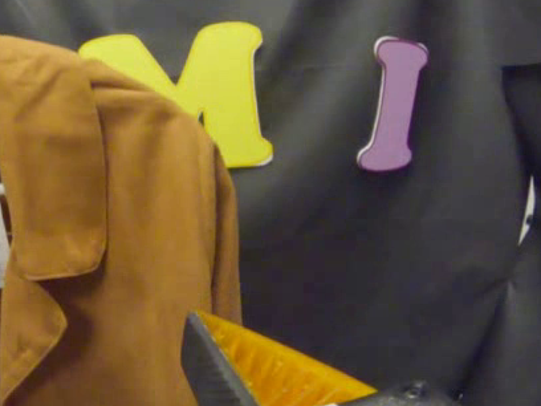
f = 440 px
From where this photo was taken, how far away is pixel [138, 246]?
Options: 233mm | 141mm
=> 233mm
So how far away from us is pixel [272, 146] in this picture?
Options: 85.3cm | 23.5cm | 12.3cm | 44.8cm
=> 85.3cm
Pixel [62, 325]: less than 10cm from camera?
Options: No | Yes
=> No
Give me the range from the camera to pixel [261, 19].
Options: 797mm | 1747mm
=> 797mm
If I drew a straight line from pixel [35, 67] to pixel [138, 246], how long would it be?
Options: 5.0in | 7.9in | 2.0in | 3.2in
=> 5.0in
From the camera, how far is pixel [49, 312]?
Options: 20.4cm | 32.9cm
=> 20.4cm
